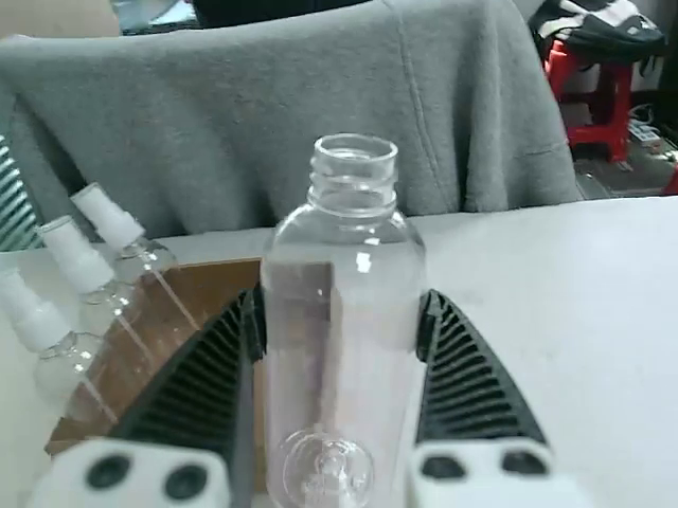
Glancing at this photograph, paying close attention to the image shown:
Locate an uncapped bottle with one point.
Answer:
[339, 297]

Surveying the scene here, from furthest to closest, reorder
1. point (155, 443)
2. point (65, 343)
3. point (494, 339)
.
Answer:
1. point (494, 339)
2. point (65, 343)
3. point (155, 443)

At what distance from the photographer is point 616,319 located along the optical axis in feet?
1.316

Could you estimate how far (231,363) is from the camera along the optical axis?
10.7cm

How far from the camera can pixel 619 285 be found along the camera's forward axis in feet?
1.414

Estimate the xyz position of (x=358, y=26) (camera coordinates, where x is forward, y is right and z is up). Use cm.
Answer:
(40.4, 0.9, 19.2)

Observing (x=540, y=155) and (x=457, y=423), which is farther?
(x=540, y=155)

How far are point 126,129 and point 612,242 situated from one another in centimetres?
48.4

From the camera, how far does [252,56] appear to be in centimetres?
41.1

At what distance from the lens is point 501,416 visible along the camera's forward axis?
0.294 ft

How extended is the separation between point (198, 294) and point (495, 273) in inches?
10.62

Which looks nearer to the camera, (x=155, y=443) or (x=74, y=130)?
(x=155, y=443)

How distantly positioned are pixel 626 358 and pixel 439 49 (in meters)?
0.296

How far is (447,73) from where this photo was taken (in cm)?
43.1

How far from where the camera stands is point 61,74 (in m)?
0.438

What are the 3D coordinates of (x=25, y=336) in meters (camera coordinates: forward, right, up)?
(0.262, -0.176, -0.045)

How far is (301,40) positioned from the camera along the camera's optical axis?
0.407m

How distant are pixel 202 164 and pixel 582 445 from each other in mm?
400
